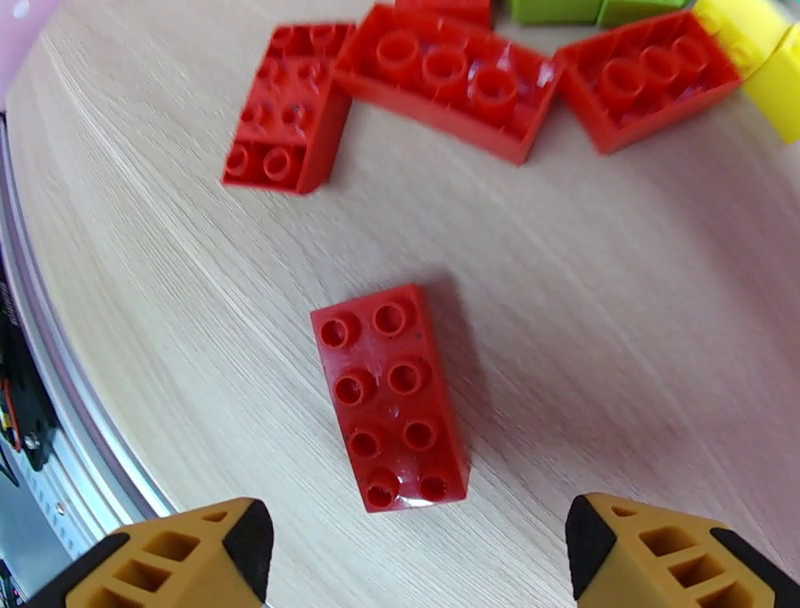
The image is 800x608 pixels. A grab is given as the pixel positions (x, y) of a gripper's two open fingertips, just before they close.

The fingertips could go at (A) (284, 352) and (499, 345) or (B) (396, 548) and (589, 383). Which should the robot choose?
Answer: A

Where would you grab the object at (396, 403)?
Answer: [[319, 412], [484, 377]]

